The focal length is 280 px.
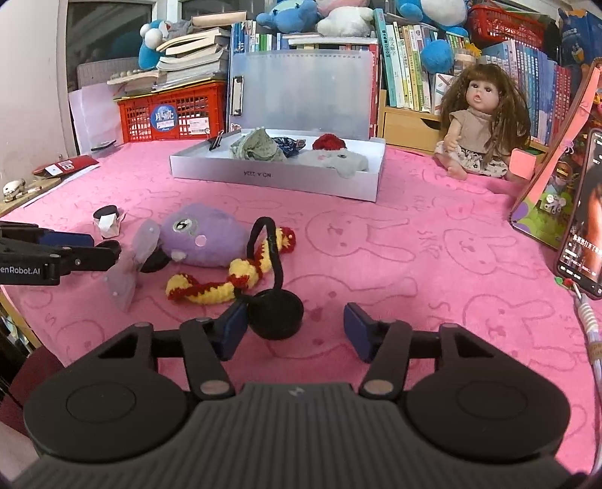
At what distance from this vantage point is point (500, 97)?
1.159ft

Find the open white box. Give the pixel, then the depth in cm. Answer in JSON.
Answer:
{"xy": [278, 177], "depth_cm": 32.9}

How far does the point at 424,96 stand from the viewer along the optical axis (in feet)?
1.740

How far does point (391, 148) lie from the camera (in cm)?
52.2

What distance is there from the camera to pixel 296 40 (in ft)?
1.678

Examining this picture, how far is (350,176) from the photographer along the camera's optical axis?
0.988 ft

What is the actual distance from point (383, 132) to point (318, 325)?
50.2 cm

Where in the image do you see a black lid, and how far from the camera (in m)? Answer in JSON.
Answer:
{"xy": [275, 314], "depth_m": 0.130}

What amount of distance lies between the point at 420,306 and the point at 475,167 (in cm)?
40.1

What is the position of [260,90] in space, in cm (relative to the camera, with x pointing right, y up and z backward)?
(-8.2, 33.4, -55.8)

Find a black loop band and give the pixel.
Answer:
[277, 268]

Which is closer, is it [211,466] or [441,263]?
[211,466]

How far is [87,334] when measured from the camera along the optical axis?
5.68 inches

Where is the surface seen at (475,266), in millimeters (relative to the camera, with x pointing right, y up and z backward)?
(156, -23, -211)

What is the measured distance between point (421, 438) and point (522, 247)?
29.6 centimetres

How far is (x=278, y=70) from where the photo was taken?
1.748 ft

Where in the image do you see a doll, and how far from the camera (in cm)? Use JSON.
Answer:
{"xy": [478, 128], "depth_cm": 40.3}

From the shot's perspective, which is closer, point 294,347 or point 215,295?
point 294,347

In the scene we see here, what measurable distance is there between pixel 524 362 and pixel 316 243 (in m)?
0.189

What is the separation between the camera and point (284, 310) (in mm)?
132

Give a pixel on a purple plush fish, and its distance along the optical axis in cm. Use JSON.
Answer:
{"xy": [205, 237], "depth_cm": 19.3}

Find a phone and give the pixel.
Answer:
(581, 218)

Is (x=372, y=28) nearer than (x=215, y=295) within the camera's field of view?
No
